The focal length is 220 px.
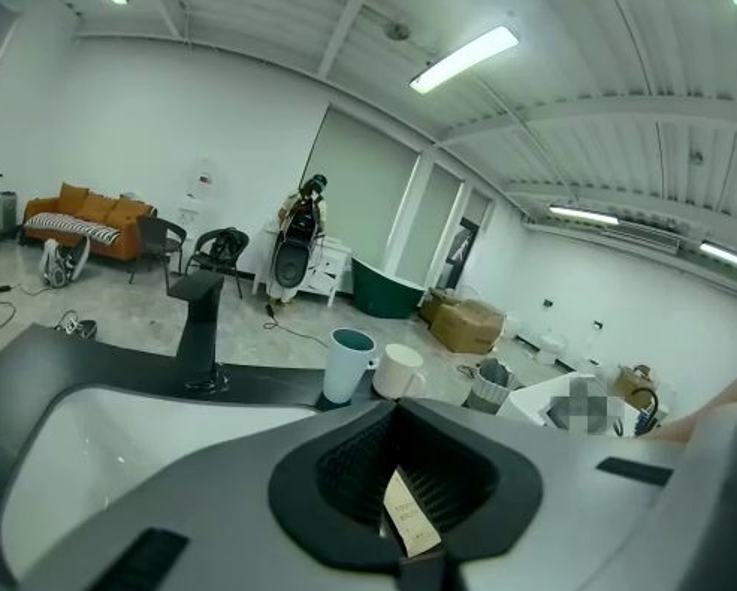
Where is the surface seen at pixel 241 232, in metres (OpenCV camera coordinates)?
(-1.293, -0.629, 2.113)

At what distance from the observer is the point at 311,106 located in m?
2.40

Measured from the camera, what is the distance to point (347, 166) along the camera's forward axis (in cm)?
291.1

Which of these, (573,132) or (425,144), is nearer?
(573,132)

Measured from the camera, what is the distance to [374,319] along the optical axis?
2.98 metres

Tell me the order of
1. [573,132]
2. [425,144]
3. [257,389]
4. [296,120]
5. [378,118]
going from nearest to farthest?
[257,389], [573,132], [296,120], [378,118], [425,144]

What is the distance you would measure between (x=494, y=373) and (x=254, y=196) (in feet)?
10.52

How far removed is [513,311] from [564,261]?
1.60 m

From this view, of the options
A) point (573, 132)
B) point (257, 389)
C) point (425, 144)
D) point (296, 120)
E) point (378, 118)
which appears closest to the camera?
point (257, 389)

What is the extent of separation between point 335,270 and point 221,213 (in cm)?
158.7

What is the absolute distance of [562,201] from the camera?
2998mm

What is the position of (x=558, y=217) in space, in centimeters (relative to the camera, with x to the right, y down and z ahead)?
(409.5, -171.1, 378.9)

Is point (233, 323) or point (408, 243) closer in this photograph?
point (233, 323)

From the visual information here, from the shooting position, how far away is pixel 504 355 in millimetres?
3162

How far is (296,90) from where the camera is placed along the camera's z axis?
2236 mm

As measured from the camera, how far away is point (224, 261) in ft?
6.53

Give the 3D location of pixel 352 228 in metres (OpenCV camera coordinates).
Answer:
(-0.249, -0.989, 3.242)

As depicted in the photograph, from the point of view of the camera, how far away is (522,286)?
14.610ft

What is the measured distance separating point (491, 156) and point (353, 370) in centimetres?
396.3

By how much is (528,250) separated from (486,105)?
3.63 meters

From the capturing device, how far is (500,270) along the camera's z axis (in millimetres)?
4470

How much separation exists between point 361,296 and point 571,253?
433.2 cm
